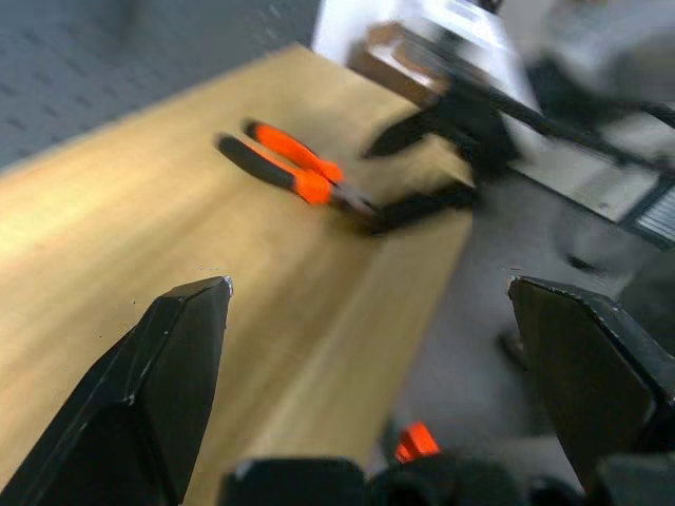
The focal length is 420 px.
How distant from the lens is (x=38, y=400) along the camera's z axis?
0.650 ft

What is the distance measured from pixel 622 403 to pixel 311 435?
0.183 meters

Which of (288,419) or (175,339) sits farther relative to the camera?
(288,419)

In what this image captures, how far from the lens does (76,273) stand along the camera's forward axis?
243mm

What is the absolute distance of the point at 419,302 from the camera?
302 millimetres

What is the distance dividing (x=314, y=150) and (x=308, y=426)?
24.9 centimetres

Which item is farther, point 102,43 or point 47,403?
point 102,43

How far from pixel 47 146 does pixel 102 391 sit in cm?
30.2

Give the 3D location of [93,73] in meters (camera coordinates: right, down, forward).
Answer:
(-0.172, -0.129, 0.291)

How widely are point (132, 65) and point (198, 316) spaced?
314mm

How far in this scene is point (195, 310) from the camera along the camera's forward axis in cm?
8.1

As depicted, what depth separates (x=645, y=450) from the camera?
0.061 meters

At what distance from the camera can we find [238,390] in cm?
22.8

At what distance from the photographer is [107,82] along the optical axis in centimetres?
30.6

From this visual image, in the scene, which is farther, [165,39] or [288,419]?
[165,39]

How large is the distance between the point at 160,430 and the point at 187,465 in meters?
0.013

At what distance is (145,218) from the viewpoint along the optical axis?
0.927 ft

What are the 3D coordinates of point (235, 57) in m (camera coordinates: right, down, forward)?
(-0.105, -0.206, 0.430)

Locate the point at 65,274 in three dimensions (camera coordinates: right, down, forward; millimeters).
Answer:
(-159, 12, 241)

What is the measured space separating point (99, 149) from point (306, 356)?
222 millimetres

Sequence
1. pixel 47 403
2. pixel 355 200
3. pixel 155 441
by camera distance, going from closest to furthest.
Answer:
pixel 155 441
pixel 47 403
pixel 355 200

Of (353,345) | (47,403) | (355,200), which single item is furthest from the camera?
(355,200)

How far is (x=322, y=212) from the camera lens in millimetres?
335
